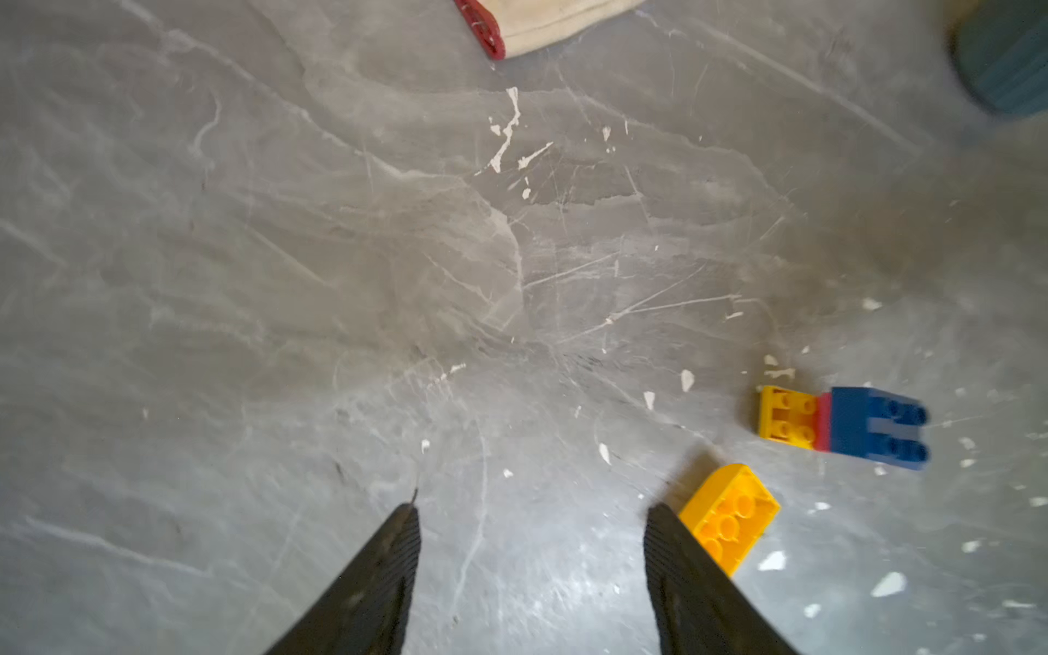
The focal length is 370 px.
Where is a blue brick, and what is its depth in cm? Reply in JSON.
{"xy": [879, 419], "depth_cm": 18.3}
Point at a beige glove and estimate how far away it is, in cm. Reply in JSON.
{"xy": [514, 28], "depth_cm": 24.2}
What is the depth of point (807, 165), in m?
0.289
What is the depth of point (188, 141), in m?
0.209
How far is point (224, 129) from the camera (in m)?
0.214
